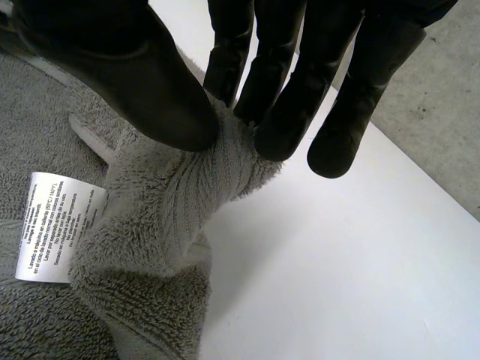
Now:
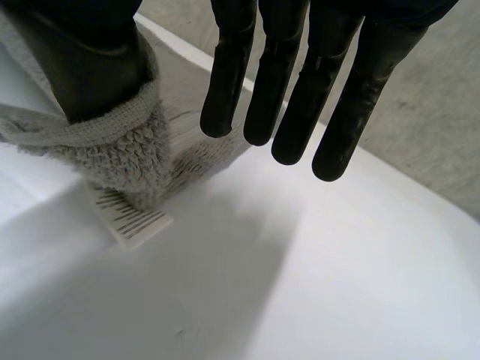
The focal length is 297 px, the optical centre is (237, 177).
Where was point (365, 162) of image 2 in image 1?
[469, 238]
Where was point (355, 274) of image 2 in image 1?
out of view
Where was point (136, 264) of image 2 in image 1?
[220, 343]
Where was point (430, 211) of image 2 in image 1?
out of view
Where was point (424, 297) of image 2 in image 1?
out of view
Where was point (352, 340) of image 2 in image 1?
out of view
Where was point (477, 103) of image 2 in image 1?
out of view
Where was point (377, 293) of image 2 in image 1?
out of view
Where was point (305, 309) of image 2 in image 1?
out of view
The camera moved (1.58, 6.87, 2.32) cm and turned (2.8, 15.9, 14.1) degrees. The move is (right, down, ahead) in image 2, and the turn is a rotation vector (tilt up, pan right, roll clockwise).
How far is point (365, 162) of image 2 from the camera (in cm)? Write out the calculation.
In image 1: (469, 238)
Lens distortion: small
Without the rotation = (469, 238) rotated by (-2.8, -15.9, -14.1) degrees = (367, 202)
Shift in y = 202 - 162 = 40 px
Pixels from centre = 202 - 177 = 25 px
Depth = (focal length · move down - pixels from centre · move ahead) / shift = (297 · 6.87 - 25 · 2.32) / 40 = (2040.39 - 58) / 40 = 1982.39 / 40 = 49.6 cm
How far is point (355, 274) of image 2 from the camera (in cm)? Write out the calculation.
In image 1: out of view, so can't triangulate
Depth by eye ≈ 20.9 cm
